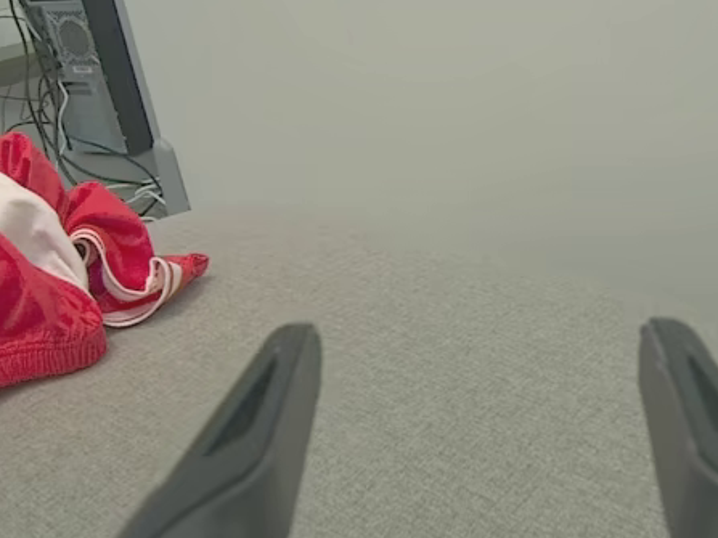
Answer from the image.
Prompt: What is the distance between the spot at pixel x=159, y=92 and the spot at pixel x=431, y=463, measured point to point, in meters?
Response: 0.959 meters

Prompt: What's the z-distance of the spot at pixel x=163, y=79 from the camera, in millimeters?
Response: 1139 millimeters

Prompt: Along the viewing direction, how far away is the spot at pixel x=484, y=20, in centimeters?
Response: 72.5 centimeters

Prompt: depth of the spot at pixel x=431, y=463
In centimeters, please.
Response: 30.3 centimeters

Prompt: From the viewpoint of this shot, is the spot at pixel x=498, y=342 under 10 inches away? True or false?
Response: false

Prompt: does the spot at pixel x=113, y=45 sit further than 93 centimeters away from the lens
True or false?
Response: true

